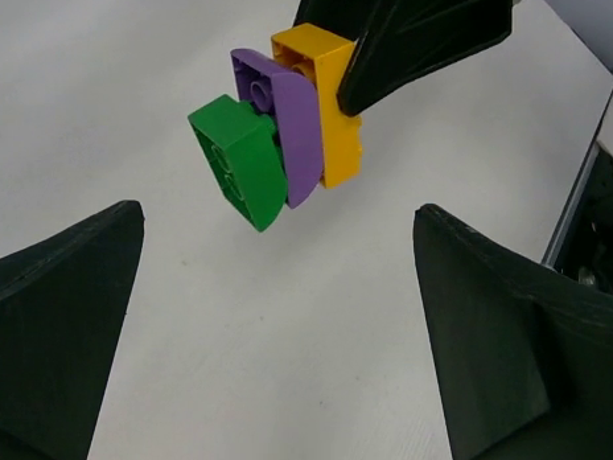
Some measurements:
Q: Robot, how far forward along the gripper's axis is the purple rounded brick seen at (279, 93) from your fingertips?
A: Roughly 53 millimetres ahead of the tips.
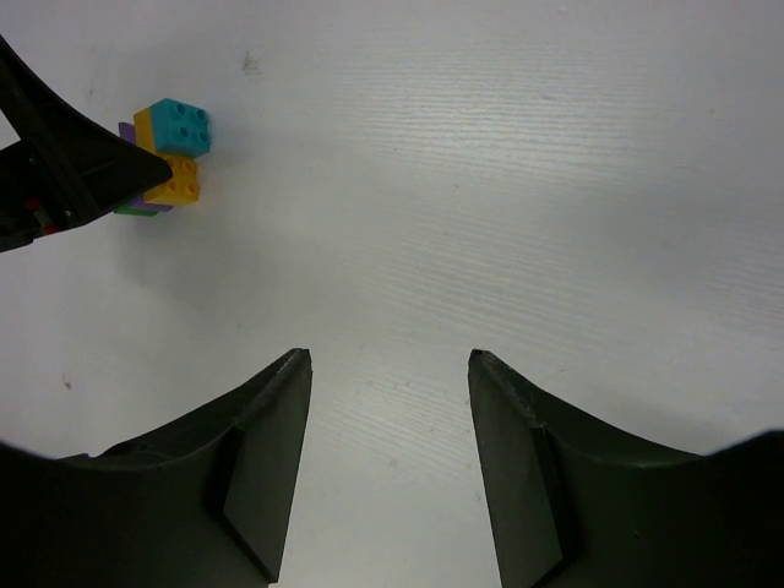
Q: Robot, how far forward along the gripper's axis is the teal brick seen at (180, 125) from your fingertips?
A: Roughly 217 millimetres ahead of the tips.
